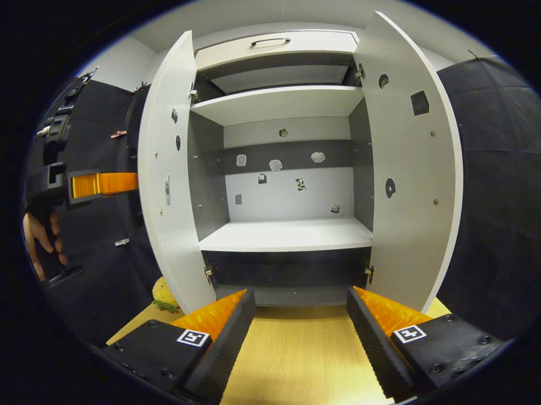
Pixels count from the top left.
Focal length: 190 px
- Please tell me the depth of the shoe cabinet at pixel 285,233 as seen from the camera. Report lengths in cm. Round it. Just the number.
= 51
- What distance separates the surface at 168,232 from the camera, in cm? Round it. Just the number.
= 34
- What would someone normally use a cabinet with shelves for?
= It is normally used to store things and keep them tidy.
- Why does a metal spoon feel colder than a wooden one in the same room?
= Metal conducts heat away from your hand faster than wood does, so it feels colder.
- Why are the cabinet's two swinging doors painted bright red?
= They aren't red; the two swinging doors are white.
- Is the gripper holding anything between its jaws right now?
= No, the open jaws have nothing between them.
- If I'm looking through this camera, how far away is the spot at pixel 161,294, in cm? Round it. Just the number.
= 49
